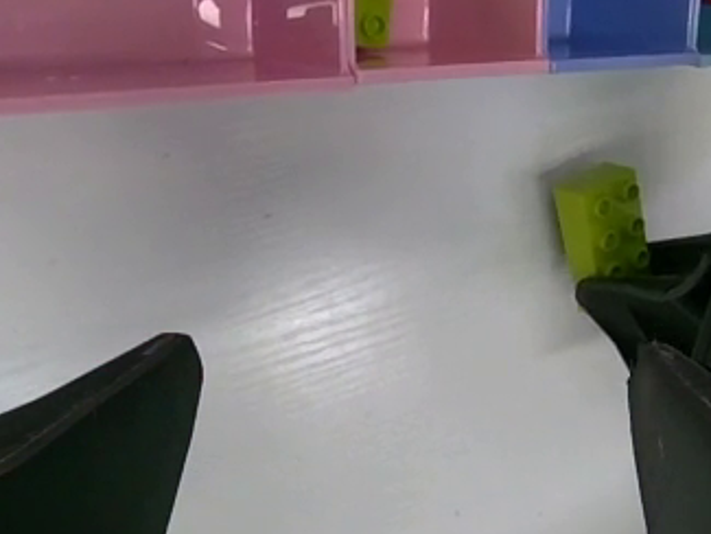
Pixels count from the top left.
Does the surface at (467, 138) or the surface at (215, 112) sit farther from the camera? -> The surface at (467, 138).
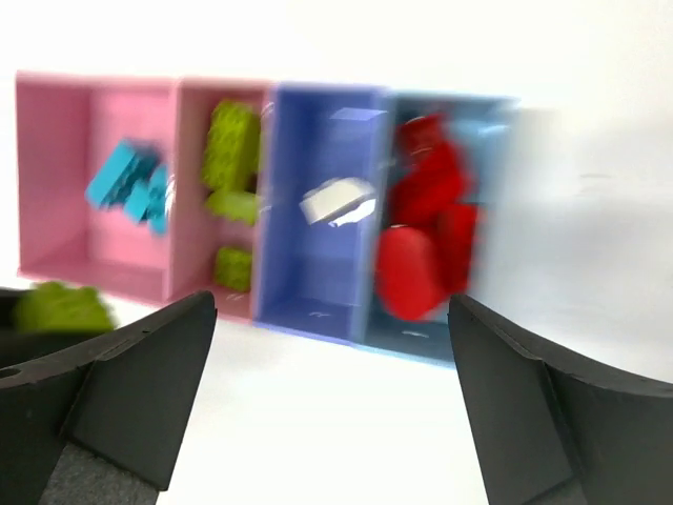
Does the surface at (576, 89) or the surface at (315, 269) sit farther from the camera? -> The surface at (315, 269).
